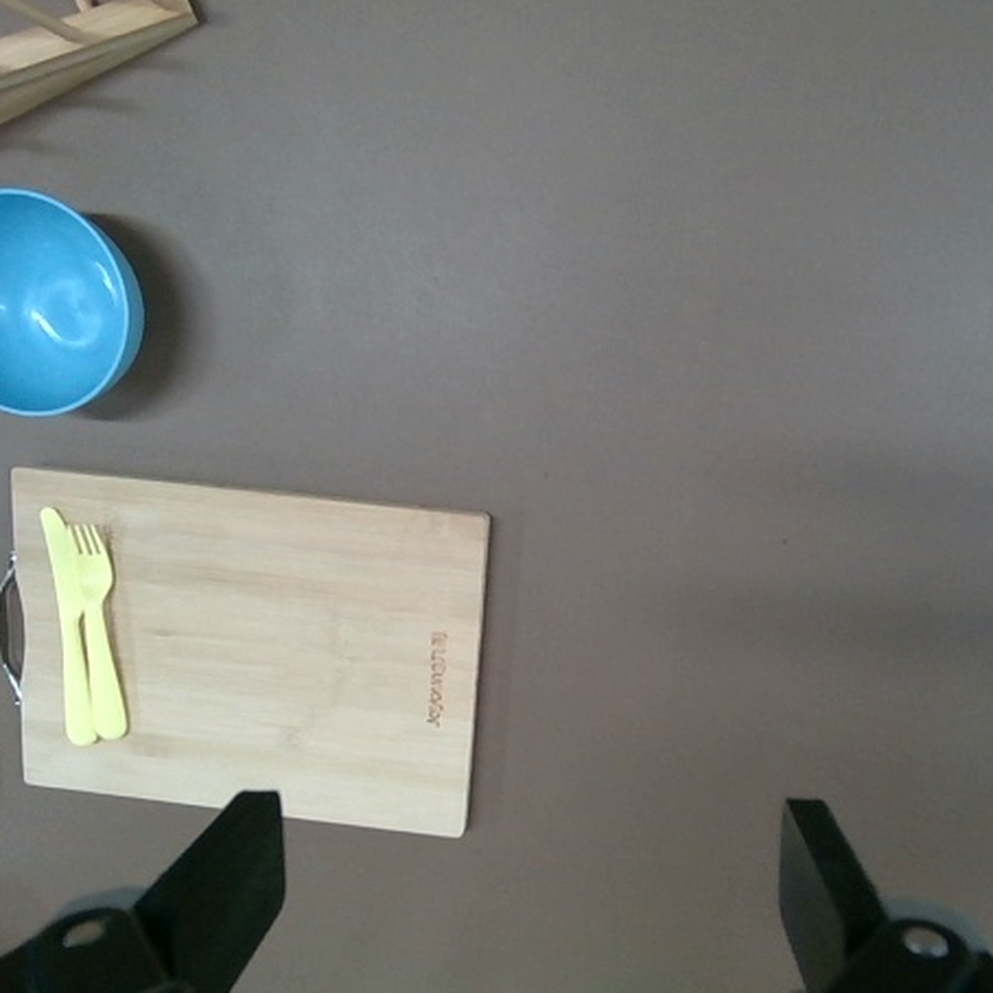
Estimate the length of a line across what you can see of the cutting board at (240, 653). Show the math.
Actual size ≈ 32.8 cm
Edge pixels: (22, 631), (479, 677)
Size in the image = √((479 - 22)² + (677 - 631)²) = 459 px
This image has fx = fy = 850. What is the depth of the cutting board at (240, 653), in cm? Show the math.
Depth = focal length × actual size / size in the image = 850 × 32.8 / 459 = 60.7 cm
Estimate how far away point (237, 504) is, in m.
0.574
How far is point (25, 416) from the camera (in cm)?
58.0
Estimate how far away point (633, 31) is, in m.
0.521
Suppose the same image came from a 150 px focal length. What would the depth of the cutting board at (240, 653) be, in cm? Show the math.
Depth = focal length × actual size / size in the image = 150 × 32.8 / 459 = 10.7 cm
